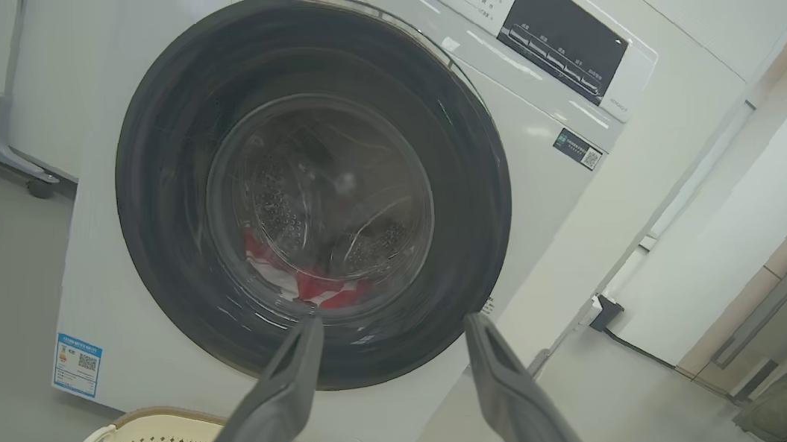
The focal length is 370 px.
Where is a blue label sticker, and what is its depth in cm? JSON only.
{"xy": [77, 355], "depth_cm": 49.8}
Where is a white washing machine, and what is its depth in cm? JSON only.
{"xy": [348, 147], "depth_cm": 46.1}
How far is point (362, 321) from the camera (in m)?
0.493
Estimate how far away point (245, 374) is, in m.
0.518
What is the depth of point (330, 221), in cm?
51.4
